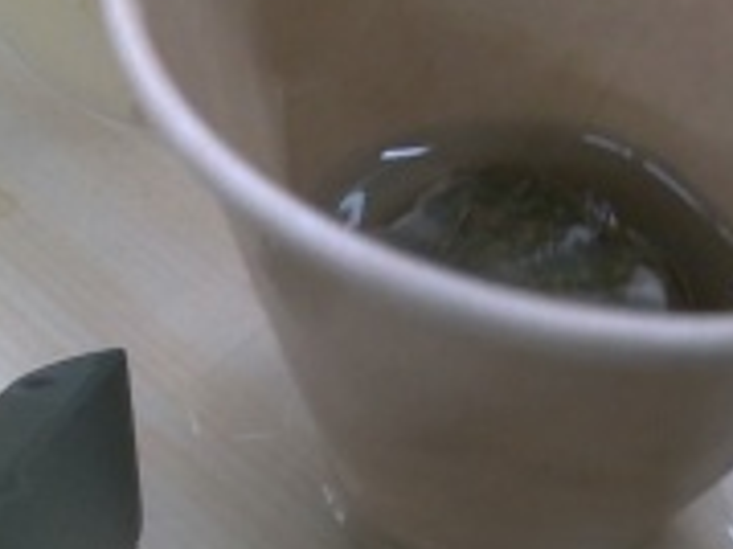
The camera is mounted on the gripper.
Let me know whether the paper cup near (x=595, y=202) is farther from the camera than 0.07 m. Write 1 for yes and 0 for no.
1

